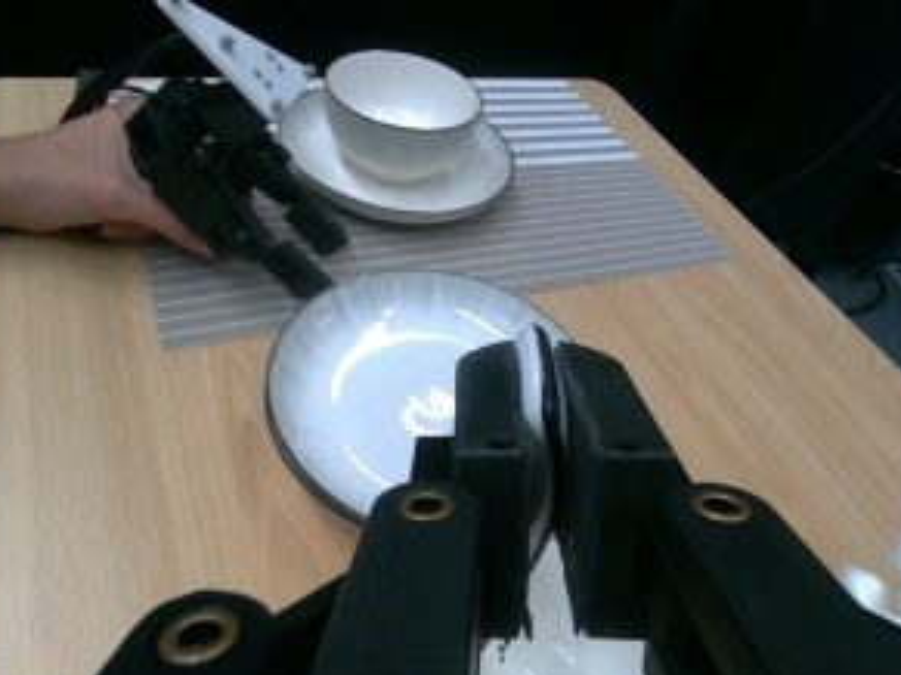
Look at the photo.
So the gripper opens to 200 millimeters. Is the white bowl @ (400, 100) too wide for it? True or false?
false
In this photo, which way must the plate @ (369, 348) travel vertically to reach the white bowl @ (400, 100): up or down?
up
